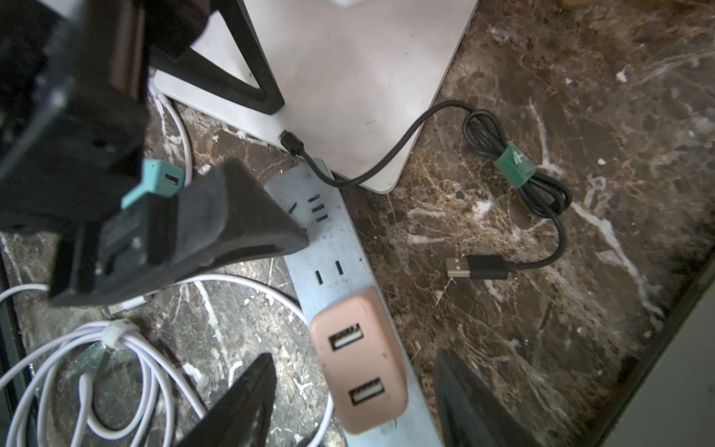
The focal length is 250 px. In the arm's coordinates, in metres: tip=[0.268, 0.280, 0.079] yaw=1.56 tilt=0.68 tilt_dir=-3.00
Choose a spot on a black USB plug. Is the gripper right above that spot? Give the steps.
Black USB plug: pixel (477, 267)
Spot straight below the gripper: (357, 364)
Offset right in the image ≈ 0.066 m
Offset up in the image ≈ 0.036 m
Image right, in the arm's axes = (cos(yaw), sin(yaw)) = (cos(1.56), sin(1.56)) = (0.011, 1.000)
Image up, in the arm's axes = (-sin(yaw), cos(yaw)) = (-1.000, 0.011)
Move = offset right × image right + offset up × image up = 0.066 × (0.011, 1.000) + 0.036 × (-1.000, 0.011) = (-0.035, 0.066) m
Goal = tip + move = (0.268, 0.280) + (-0.035, 0.066) = (0.233, 0.346) m
Distance to move = √((-0.035)² + 0.066²) = 0.075 m
Lined up (within 0.02 m)? 0.075 ≥ 0.02, so no
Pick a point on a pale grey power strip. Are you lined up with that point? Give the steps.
Pale grey power strip: pixel (329, 269)
Spot straight below the gripper: (357, 364)
Offset right in the image ≈ -0.020 m
Offset up in the image ≈ 0.034 m
Image right, in the arm's axes = (cos(yaw), sin(yaw)) = (cos(1.56), sin(1.56)) = (0.011, 1.000)
Image up, in the arm's axes = (-sin(yaw), cos(yaw)) = (-1.000, 0.011)
Move = offset right × image right + offset up × image up = -0.020 × (0.011, 1.000) + 0.034 × (-1.000, 0.011) = (-0.034, -0.020) m
Goal = tip + move = (0.268, 0.280) + (-0.034, -0.020) = (0.234, 0.260) m
Distance to move = √((-0.034)² + (-0.020)²) = 0.039 m
Lined up (within 0.02 m)? 0.039 ≥ 0.02, so no
